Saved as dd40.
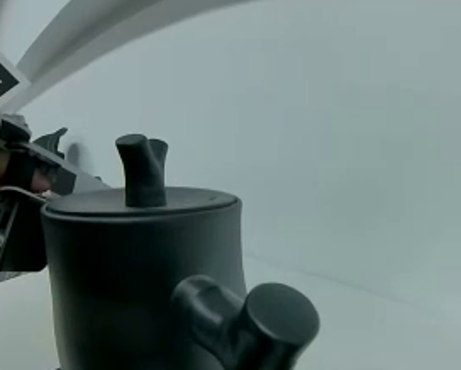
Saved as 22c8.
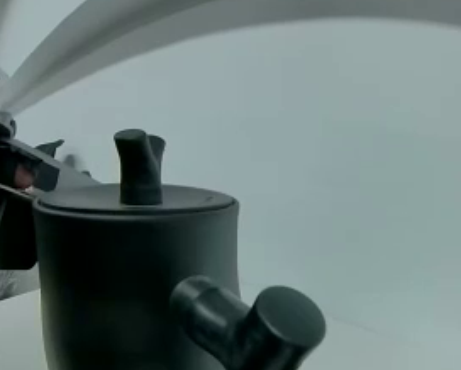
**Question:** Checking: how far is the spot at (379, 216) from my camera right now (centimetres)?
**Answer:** about 38.3 cm

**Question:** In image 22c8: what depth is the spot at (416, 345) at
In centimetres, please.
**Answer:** about 31.7 cm

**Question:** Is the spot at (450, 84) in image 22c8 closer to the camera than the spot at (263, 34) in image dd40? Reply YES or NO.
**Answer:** YES

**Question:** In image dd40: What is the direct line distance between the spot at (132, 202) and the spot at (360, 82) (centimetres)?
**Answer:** about 42.6 cm

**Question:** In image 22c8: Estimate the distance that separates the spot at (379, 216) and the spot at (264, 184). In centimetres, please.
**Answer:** about 22.5 cm

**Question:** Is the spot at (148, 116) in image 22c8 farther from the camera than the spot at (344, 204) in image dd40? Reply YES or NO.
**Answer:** YES

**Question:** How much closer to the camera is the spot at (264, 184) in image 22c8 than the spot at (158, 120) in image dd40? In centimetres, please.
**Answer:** 19.9 cm

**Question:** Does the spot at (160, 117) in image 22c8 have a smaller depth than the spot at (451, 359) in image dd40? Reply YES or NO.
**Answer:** NO

